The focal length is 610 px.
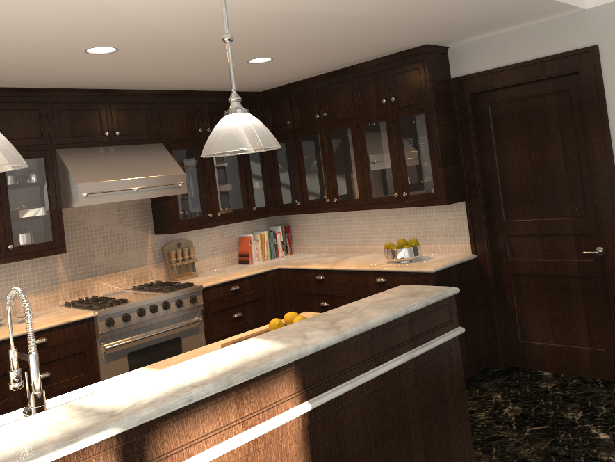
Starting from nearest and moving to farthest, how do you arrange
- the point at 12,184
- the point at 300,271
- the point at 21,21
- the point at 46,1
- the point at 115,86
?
the point at 46,1, the point at 21,21, the point at 12,184, the point at 115,86, the point at 300,271

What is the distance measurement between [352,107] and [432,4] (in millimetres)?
1847

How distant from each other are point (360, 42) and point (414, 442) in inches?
107

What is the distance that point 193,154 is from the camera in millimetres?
5487

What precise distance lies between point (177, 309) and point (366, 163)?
197 centimetres

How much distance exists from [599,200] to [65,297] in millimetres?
4067

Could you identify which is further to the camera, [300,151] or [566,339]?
[300,151]

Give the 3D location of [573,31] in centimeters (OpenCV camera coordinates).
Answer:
(185, -138, 415)

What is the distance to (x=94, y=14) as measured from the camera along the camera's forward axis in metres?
2.87

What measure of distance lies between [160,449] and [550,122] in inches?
147

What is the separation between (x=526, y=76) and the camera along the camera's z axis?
443 centimetres

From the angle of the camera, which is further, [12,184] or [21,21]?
[12,184]

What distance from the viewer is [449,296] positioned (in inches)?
112

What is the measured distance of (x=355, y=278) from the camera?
5.12 meters

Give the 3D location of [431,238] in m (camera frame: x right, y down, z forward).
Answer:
(1.05, 0.06, 5.25)

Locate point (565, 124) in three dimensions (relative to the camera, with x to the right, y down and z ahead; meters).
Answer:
(1.87, -0.77, 4.39)

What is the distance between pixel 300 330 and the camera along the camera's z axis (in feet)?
8.00

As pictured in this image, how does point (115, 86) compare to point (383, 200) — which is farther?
point (383, 200)

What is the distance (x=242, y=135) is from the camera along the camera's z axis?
2.25m

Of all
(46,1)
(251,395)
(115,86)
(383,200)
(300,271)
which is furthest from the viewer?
(300,271)

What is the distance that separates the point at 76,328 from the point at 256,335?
191 centimetres

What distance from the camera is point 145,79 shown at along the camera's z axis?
4676mm

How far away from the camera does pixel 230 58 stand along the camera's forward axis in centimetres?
234
